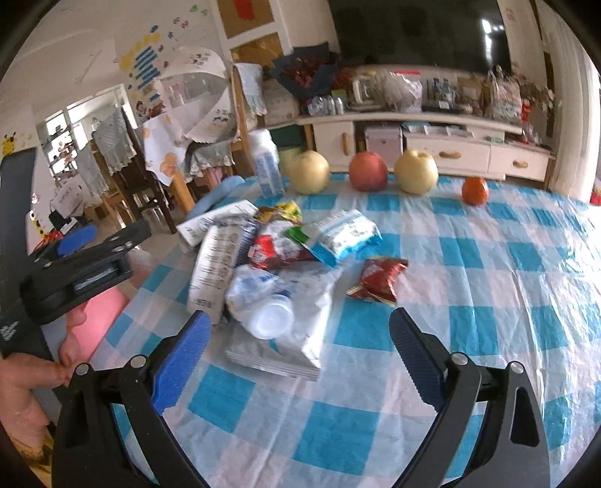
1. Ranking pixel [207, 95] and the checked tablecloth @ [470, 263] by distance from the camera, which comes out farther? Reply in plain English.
In this photo, of pixel [207, 95] and the checked tablecloth @ [470, 263], the more distant one is pixel [207, 95].
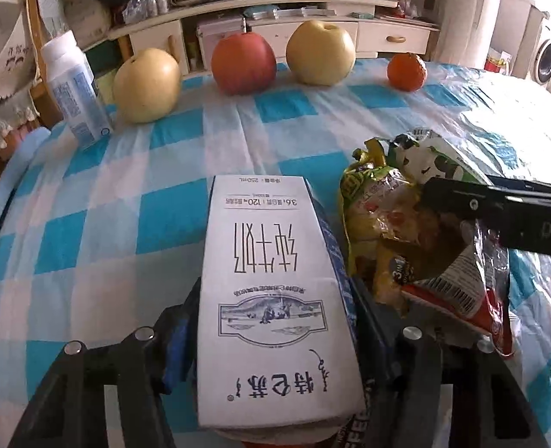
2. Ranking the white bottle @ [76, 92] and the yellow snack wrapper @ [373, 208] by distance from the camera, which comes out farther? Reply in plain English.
In this photo, of the white bottle @ [76, 92] and the yellow snack wrapper @ [373, 208], the more distant one is the white bottle.
